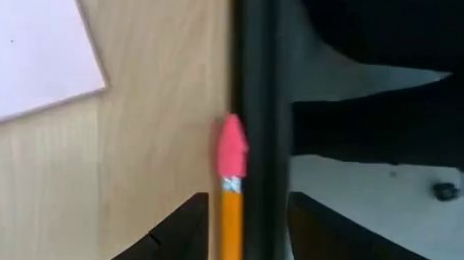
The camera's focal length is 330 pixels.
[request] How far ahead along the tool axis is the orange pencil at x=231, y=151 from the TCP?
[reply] approximately 2 centimeters
